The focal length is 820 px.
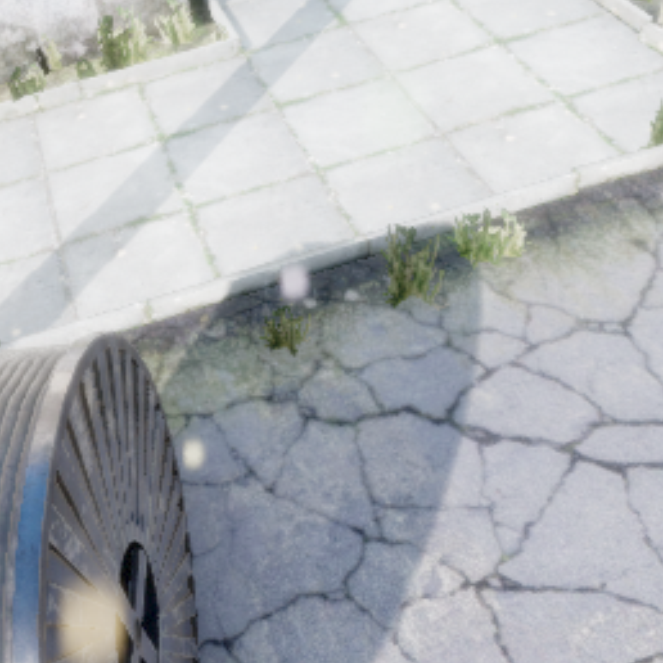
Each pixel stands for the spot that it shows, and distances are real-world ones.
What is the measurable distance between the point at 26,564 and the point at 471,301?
12.5 ft

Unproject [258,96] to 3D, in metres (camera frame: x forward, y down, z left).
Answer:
(7.12, -1.98, 0.67)

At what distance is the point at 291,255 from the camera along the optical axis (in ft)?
17.9

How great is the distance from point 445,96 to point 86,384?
5194mm

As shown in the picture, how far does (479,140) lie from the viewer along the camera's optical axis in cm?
643

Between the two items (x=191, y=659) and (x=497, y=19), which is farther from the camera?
(x=497, y=19)

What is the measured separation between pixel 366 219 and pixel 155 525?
326cm

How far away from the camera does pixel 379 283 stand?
541cm

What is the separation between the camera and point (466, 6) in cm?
789

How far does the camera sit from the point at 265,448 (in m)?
4.54

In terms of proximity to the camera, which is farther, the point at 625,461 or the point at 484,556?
the point at 625,461

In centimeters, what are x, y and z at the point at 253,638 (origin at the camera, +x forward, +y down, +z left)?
(378, 146, 38)

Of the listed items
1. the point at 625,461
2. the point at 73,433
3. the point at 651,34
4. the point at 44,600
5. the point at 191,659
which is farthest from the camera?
the point at 651,34

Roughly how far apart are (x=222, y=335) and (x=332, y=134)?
7.36 ft

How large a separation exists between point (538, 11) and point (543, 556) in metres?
5.40

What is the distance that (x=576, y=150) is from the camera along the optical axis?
6.25 metres

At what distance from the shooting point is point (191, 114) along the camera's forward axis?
7.01 m

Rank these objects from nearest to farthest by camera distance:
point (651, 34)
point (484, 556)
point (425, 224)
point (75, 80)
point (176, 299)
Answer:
1. point (484, 556)
2. point (176, 299)
3. point (425, 224)
4. point (651, 34)
5. point (75, 80)

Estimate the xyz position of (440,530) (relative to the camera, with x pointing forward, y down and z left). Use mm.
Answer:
(4140, 1007, -521)

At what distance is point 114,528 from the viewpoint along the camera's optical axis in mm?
2553

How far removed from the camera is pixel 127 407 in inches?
113

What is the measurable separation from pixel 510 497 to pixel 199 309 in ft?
7.56
